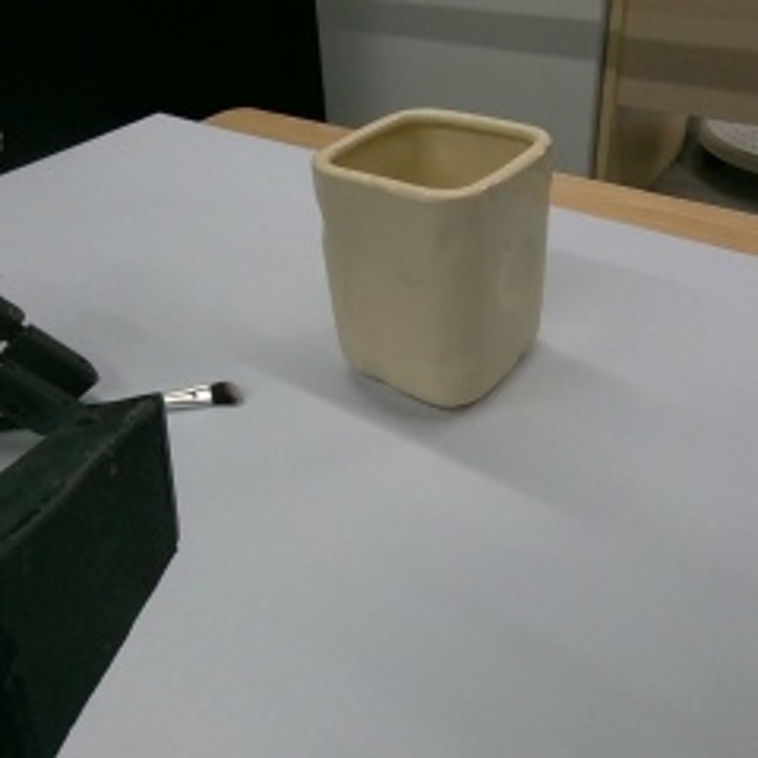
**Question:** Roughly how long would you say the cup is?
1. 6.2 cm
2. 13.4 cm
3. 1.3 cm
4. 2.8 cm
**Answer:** 2.

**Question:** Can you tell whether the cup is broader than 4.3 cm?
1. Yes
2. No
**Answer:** 1.

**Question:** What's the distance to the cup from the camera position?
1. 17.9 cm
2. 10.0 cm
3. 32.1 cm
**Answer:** 3.

